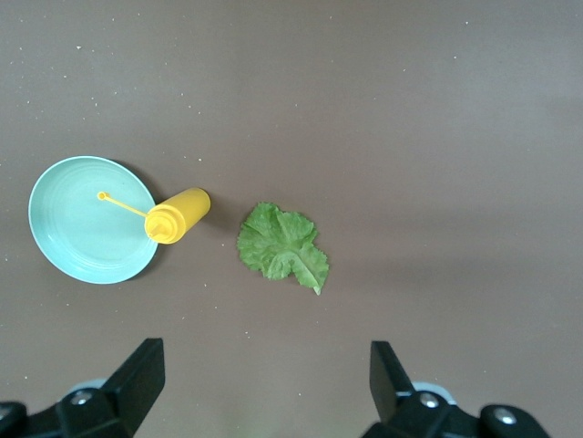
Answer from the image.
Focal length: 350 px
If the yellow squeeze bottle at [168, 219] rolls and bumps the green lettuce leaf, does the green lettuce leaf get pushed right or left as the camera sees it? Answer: right
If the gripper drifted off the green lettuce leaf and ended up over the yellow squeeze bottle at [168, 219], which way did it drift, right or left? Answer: left
